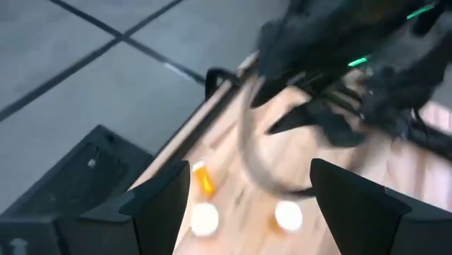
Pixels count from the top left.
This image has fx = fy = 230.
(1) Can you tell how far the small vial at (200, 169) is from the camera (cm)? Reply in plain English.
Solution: Seen from the camera, the small vial at (200, 169) lies at a depth of 47.3 cm.
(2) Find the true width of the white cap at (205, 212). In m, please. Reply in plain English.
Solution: The estimated width of the white cap at (205, 212) is 0.044 m.
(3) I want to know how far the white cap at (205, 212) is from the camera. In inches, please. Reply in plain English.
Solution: The white cap at (205, 212) has a depth from the camera of 14.5 in.
